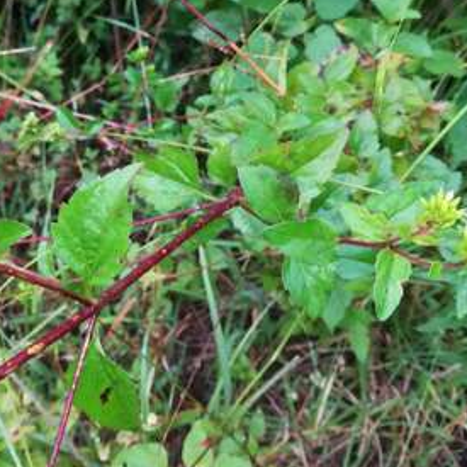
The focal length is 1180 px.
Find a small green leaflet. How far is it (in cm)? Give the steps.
Pixel: (95, 228)
Edge pixels: (80, 279), (118, 170)
Apparent size = √((118 − 80)² + (279 − 170)²) = 115 px
True size ≈ 4.8 cm
Distance from the camera = focal length × true size / apparent size = 1180 × 4.8 / 115 = 49.3 cm
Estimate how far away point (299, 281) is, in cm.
55.8
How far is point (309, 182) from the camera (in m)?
0.55
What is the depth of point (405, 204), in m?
0.54
